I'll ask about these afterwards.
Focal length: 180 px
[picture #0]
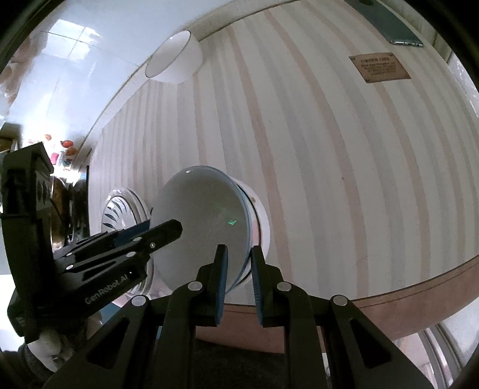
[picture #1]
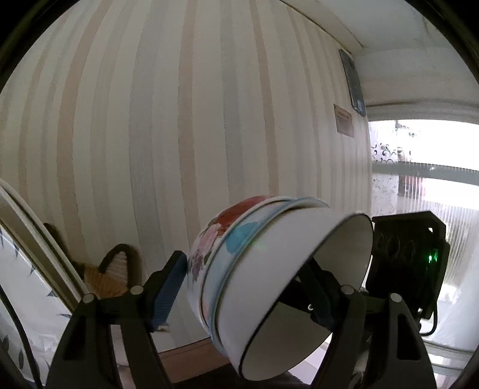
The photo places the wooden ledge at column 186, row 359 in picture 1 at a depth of 154 millimeters.
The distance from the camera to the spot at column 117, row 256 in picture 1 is 112 millimeters.
